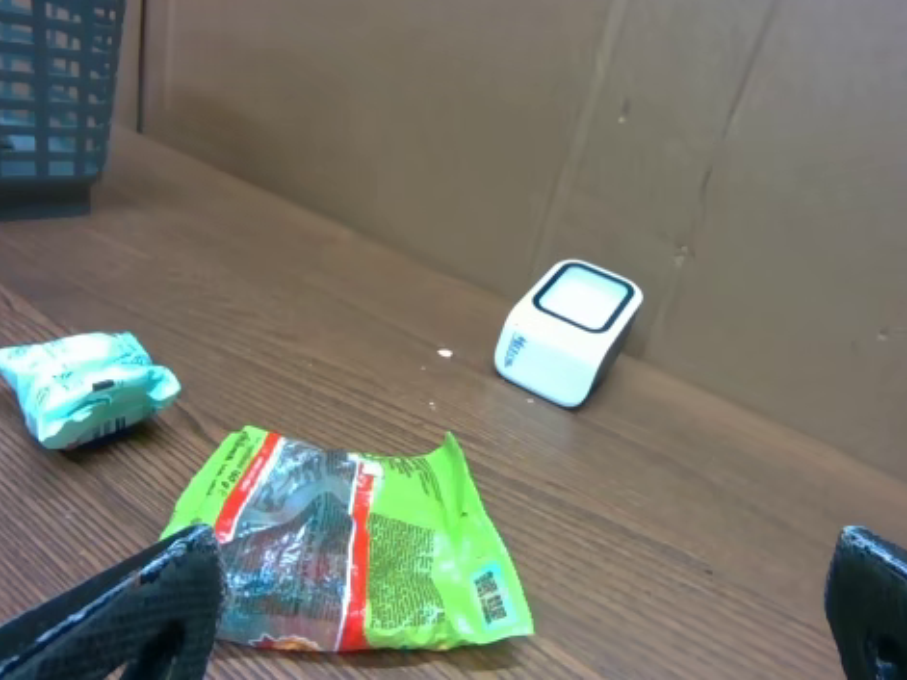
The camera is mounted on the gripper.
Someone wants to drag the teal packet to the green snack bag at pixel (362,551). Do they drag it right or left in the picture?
Right.
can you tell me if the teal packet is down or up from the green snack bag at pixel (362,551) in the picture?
Up.
